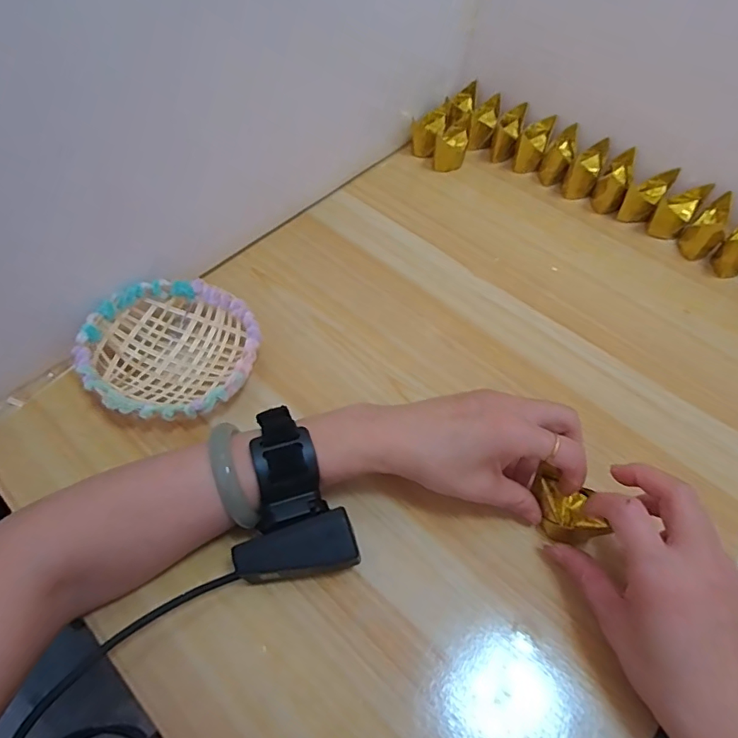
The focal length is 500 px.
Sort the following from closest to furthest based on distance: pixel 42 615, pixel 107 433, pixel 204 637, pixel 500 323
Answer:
1. pixel 42 615
2. pixel 204 637
3. pixel 107 433
4. pixel 500 323

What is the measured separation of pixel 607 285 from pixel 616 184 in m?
0.112

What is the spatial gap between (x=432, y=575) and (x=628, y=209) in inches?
15.98

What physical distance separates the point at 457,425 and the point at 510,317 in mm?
175

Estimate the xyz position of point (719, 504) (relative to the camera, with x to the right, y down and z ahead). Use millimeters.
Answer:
(239, 92, 342)

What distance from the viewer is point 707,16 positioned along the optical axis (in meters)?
0.458

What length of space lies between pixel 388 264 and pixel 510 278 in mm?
113

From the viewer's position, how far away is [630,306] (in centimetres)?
44.2

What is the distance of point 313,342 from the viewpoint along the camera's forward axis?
412mm

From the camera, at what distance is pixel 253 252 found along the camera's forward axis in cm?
47.4

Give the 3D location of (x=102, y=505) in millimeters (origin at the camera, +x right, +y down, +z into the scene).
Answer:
(-141, 73, 266)

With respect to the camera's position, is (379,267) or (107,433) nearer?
(107,433)

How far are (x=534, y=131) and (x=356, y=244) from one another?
0.253 meters

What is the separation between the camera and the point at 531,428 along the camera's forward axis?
0.292 m

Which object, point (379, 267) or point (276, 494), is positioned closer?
point (276, 494)

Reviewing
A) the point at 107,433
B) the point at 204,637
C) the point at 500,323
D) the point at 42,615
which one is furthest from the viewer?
the point at 500,323

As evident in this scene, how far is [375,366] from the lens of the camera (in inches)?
15.84

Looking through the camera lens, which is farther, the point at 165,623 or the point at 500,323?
the point at 500,323

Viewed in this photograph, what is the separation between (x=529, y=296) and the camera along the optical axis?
1.475 ft

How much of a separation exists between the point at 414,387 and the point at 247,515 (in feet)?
0.530

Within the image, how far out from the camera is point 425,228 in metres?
0.496

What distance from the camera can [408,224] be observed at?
49.8 cm

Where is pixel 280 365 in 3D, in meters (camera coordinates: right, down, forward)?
(-0.070, -0.003, 0.398)
